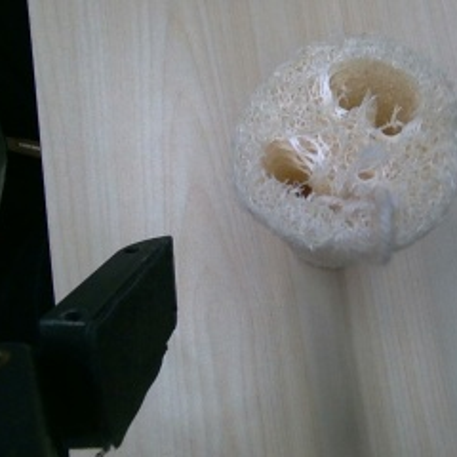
A grasp on the pale loofah sponge requires a jaw opening of about six centimetres.
The pale loofah sponge sits eleven centimetres from the camera.
